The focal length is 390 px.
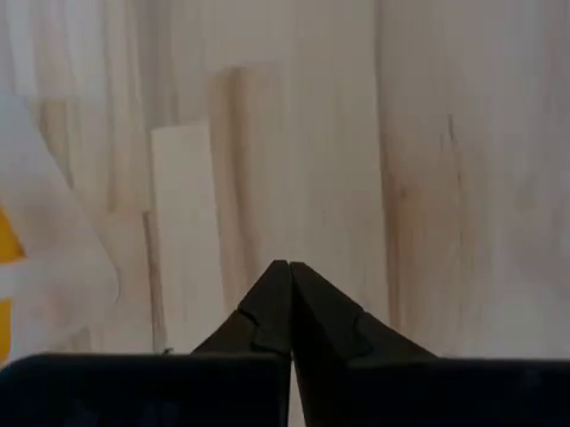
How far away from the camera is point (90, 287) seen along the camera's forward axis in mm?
238

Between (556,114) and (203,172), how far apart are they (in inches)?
6.75

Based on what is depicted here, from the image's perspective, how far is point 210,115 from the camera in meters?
0.219

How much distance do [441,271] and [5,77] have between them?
318mm

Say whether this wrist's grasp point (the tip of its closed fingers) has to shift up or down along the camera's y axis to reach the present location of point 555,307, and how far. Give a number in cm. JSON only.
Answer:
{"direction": "down", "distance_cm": 2.1}

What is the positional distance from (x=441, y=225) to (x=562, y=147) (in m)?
0.057

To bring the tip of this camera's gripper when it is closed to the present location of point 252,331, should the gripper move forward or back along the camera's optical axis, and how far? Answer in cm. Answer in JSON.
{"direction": "back", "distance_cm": 4.4}

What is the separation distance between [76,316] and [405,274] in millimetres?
199

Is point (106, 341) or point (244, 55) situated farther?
point (106, 341)

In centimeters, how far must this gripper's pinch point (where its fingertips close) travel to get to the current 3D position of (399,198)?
10.0

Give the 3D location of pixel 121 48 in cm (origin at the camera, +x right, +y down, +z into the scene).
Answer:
(-10.3, -10.4, 23.5)

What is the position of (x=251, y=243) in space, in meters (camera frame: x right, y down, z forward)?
(-0.019, 0.017, 0.216)

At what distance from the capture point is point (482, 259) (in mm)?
181

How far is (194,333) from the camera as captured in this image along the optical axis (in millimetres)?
232

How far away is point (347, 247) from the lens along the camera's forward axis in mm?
200

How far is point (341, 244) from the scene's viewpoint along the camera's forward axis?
0.201m

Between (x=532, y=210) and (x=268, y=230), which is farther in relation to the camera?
(x=268, y=230)

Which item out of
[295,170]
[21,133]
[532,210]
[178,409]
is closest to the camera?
[178,409]

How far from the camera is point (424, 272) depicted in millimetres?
189

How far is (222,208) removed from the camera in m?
0.220

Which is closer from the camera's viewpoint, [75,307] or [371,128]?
[371,128]

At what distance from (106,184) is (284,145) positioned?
4.92 inches

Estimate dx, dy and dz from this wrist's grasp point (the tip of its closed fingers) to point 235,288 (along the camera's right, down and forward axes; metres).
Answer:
(-0.031, 0.024, 0.112)

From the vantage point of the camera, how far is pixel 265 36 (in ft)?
0.675

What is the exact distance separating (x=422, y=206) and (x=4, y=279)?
0.821 feet

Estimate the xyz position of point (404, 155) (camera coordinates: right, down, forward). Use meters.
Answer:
(0.057, -0.028, 0.189)

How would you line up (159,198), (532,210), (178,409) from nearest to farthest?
(178,409) → (532,210) → (159,198)
